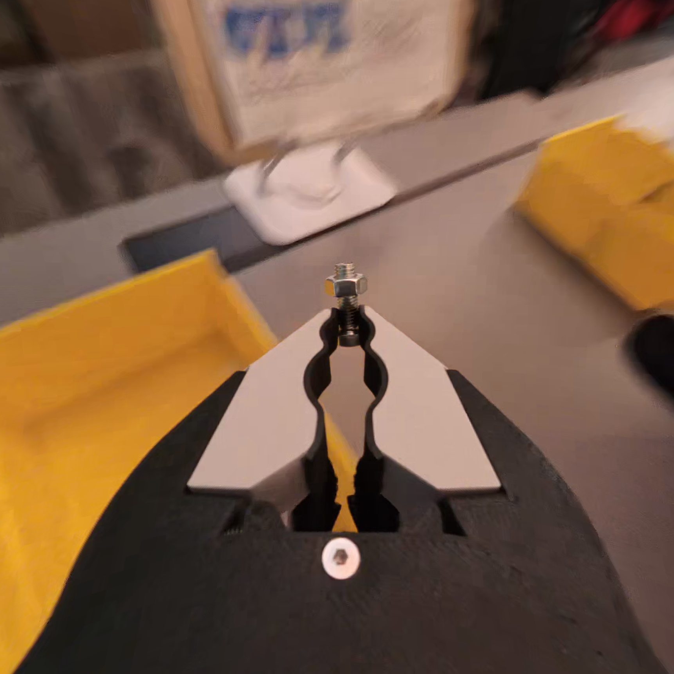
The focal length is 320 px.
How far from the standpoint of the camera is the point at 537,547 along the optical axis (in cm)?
5.3

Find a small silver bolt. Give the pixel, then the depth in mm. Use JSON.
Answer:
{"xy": [346, 326], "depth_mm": 138}

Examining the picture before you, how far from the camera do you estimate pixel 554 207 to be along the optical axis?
1.595ft

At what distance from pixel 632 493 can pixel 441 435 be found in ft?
1.33

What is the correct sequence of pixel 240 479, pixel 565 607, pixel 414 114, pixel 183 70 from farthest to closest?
pixel 414 114
pixel 183 70
pixel 240 479
pixel 565 607

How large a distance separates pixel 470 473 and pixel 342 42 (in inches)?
15.55

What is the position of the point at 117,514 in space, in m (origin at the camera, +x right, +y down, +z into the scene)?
(-0.041, 0.034, 0.062)

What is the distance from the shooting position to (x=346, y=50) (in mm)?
311

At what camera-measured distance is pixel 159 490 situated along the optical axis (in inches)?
2.59

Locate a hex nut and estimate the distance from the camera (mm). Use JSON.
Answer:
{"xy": [345, 287], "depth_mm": 133}

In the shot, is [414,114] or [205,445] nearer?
[205,445]

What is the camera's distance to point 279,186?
487 mm

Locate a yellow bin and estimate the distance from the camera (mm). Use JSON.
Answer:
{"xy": [96, 369], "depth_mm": 304}

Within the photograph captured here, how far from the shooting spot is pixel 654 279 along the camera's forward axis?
1.360ft

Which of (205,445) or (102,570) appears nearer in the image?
(102,570)

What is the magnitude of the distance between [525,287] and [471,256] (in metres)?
0.09

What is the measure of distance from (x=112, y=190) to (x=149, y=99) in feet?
2.55

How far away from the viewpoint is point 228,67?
0.27m

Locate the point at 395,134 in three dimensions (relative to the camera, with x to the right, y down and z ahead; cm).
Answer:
(11.7, -39.0, 60.6)

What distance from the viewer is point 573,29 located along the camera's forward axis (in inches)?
37.23
